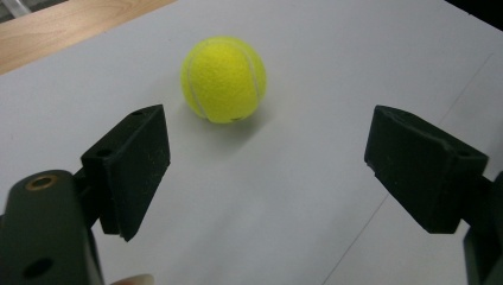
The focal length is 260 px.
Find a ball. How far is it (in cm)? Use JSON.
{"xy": [223, 78], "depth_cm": 17.4}
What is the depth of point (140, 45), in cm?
26.0
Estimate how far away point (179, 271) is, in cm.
16.5
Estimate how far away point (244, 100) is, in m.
0.185
